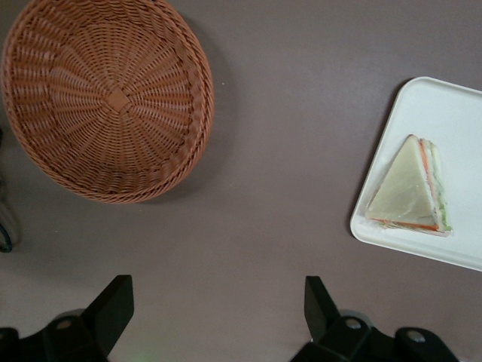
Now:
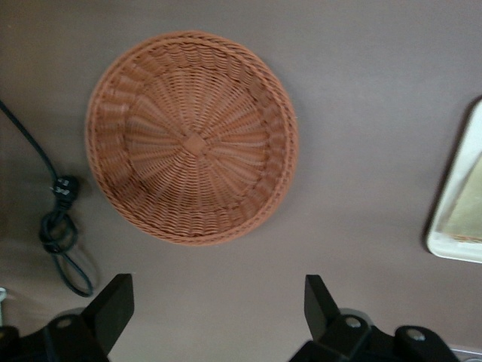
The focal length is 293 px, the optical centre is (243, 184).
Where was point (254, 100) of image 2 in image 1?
[180, 61]
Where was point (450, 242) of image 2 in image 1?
[374, 227]
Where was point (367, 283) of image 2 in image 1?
[290, 264]
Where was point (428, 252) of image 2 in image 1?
[352, 236]
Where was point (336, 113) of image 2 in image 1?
[263, 83]
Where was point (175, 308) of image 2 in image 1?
[97, 271]
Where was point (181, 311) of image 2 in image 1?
[102, 275]
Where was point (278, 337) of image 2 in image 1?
[199, 312]
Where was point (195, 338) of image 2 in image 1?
hidden
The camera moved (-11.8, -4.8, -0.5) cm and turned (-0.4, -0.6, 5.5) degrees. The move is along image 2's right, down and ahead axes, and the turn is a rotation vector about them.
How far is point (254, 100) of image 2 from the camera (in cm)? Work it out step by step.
Same point in image 1: (180, 61)
Lens distortion: small
Without the rotation = (180, 61) rotated by (0.4, 0.6, -5.5) degrees = (171, 65)
Disparity in x = 171 − 254 = -83 px
Pixels from centre = 171 − 243 = -72 px
Depth = (focal length × move right − pixels from centre × move ahead) / disparity = (293 × (-11.8) − (-72) × (-0.5)) / (-83) = (-3457.4 − 36) / (-83) = -3493.4 / (-83) = 42.1 cm
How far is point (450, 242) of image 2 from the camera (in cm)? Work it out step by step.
Same point in image 1: (374, 227)
Lens distortion: small
Without the rotation = (374, 227) rotated by (0.4, 0.6, -5.5) degrees = (381, 212)
Disparity in x = 381 − 450 = -69 px
Pixels from centre = 381 − 243 = 138 px
Depth = (focal length × move right − pixels from centre × move ahead) / disparity = (293 × (-11.8) − 138 × (-0.5)) / (-69) = (-3457.4 − (-69)) / (-69) = -3388.4 / (-69) = 49.1 cm
